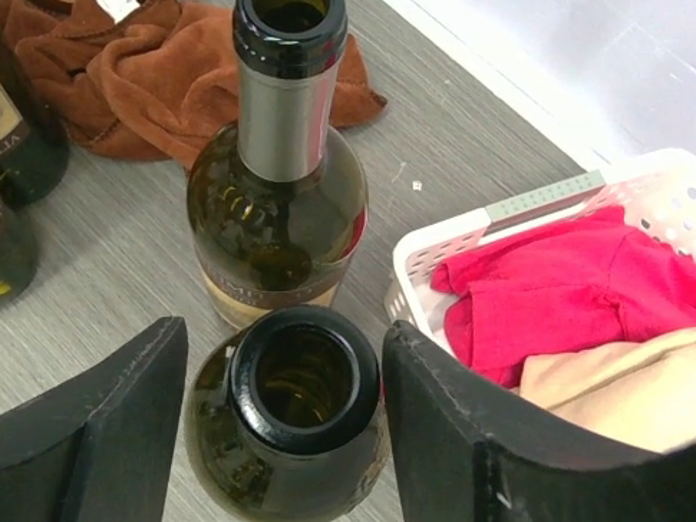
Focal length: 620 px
<question>If the camera pans steadily, which direction, left or right, makes the brown cloth @ (132, 78) drop out of view soonest?</question>
<answer>Right</answer>
<question>Would nudging the camera rightward bring the brown cloth @ (132, 78) closer to the middle of the view?</question>
<answer>No</answer>
